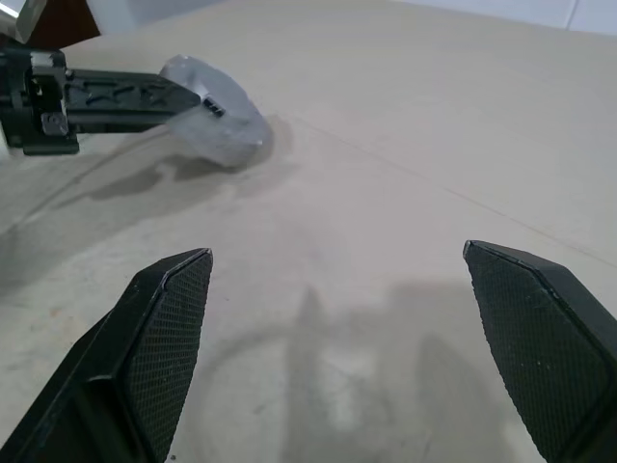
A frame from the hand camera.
Measured from the camera, point column 412, row 200 is 10.3in away.
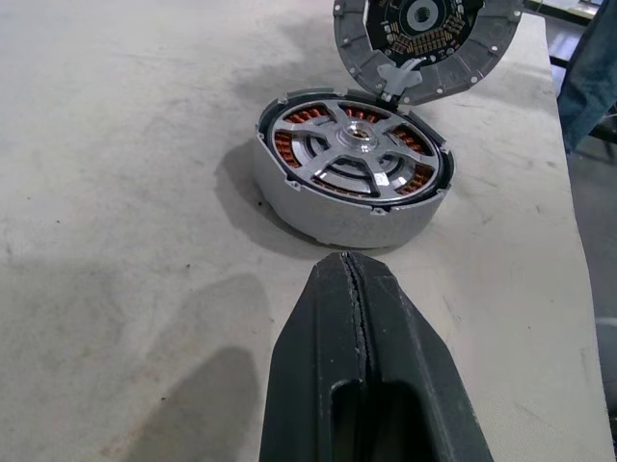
Measured from the camera, point column 163, row 294 is 5.0in away.
